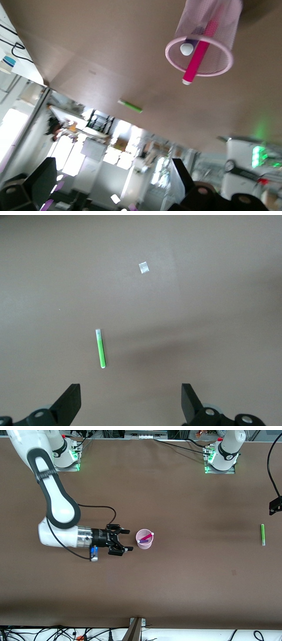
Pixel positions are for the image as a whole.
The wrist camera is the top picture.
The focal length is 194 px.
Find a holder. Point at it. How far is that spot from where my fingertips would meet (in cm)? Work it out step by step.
Where the fingertips would meet: pixel (116, 162), depth: about 16.4 cm
Holder: pixel (217, 1), depth: about 25.8 cm
Forward = object depth - fingertip depth = 25.8 - 16.4 = 9.4 cm
Right of the fingertips: about 13.0 cm
Down from the fingertips: about -18.2 cm
Straight-line distance = sqrt(forward^2 + right^2 + down^2) = sqrt(9.4^2 + 13.0^2 + (-18.2)^2) = 24.3 cm
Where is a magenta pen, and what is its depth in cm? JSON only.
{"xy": [198, 56], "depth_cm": 27.0}
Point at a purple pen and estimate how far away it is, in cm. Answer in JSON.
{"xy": [192, 45], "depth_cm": 23.9}
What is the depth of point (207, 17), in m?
0.255
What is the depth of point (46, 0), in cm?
43.9
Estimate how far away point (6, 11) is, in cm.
55.6
